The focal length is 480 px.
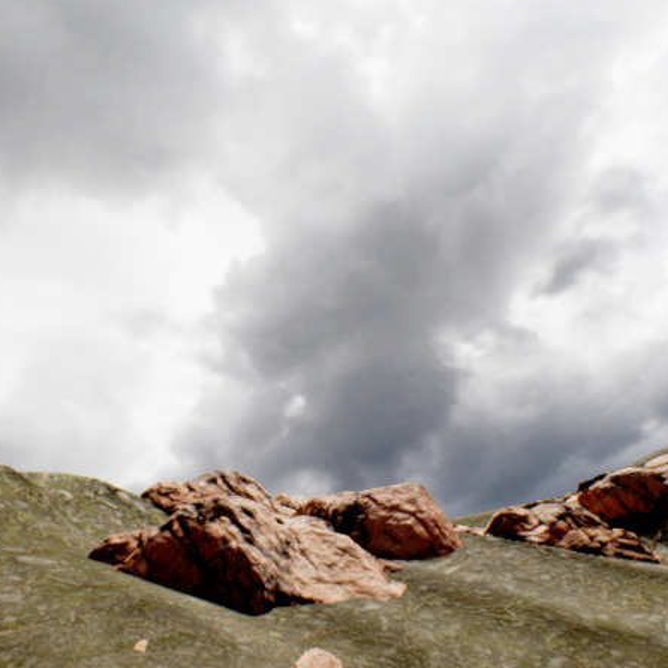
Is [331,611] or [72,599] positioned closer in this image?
[72,599]

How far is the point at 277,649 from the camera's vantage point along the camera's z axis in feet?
67.7

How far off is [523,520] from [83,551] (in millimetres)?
34503

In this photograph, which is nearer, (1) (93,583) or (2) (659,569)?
(1) (93,583)

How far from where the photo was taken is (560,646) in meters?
22.0

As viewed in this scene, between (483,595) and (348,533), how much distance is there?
11581 millimetres

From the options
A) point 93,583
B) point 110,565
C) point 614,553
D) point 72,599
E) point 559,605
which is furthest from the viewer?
point 614,553

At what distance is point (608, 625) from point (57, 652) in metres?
23.4

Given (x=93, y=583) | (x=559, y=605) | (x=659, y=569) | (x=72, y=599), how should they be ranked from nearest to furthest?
(x=72, y=599), (x=93, y=583), (x=559, y=605), (x=659, y=569)

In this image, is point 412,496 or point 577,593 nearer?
point 577,593

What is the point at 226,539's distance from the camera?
94.0ft

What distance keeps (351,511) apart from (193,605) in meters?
16.9

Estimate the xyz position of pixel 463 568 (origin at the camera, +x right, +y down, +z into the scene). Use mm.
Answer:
(7870, 14773, 31638)

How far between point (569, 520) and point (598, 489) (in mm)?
12332

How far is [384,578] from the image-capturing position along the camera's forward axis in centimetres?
2964

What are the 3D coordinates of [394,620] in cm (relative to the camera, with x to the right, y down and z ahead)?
(275, 1406, 2432)

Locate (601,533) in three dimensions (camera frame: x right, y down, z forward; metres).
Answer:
(18.93, 14.42, 37.19)

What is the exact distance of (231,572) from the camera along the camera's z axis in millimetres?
26874

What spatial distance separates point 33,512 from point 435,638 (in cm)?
2997

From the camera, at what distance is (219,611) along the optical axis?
2367cm

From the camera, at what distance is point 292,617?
24.6 metres

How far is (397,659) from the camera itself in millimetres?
20730

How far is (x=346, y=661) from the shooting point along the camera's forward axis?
20565 mm
